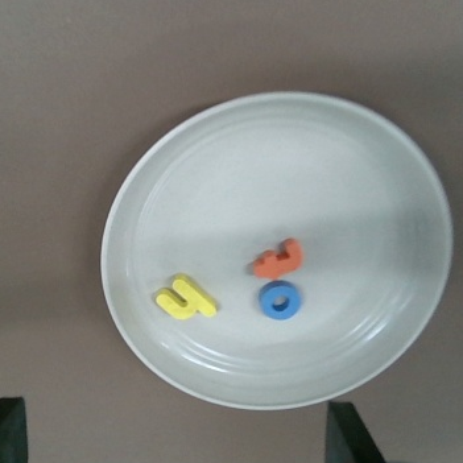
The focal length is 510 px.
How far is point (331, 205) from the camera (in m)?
0.298
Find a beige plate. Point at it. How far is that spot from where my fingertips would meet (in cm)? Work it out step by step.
Where the fingertips would meet: at (180, 412), depth ≈ 16.4 cm
Beige plate: at (370, 172), depth ≈ 28.7 cm
Ahead = object depth − fingertip depth = 28.7 − 16.4 = 12.3 cm
Right of the fingertips ≈ 9.8 cm
Down from the fingertips ≈ -9.0 cm
Distance = √(ahead² + right² + down²) = √(12.3² + 9.8² + (-9.0)²) = 18.1 cm
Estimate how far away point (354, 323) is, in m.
0.325
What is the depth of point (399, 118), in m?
0.284
